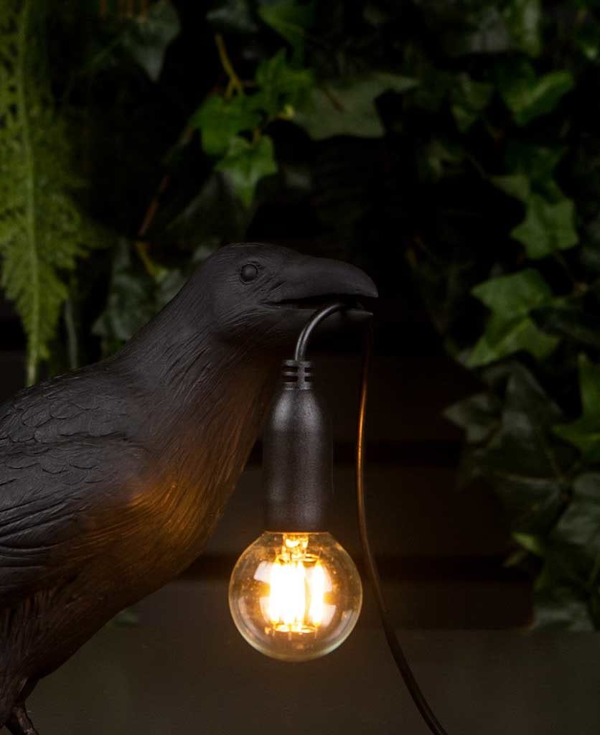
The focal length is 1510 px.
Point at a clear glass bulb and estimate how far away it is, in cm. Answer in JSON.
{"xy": [296, 594], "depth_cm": 52.7}
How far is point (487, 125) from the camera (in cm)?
78.5
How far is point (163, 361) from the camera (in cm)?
52.9
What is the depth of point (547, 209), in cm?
77.7
